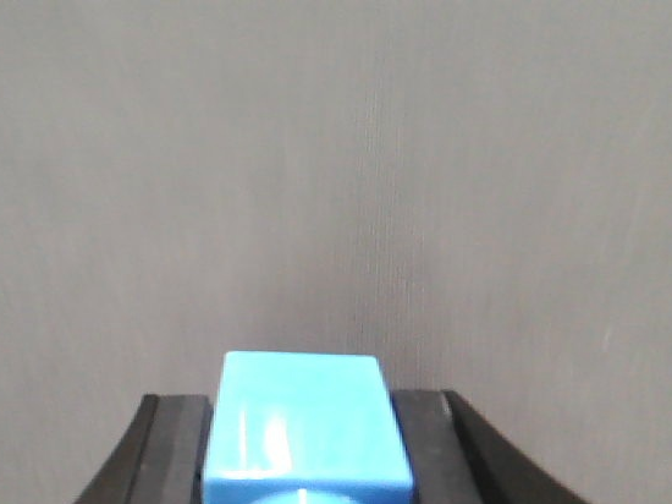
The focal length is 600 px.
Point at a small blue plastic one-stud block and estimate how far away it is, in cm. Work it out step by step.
Position in the image: (309, 482)
Opposite edges: (204, 469), (409, 469)
Size in pixels = 409 - 204 = 205 px
Physical size ~ 2.9 cm
Depth = focal length * physical size / size in pixels = 600 * 2.9 / 205 = 8.5 cm
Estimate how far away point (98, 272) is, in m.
0.349
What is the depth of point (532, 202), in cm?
35.9
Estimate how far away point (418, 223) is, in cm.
35.6
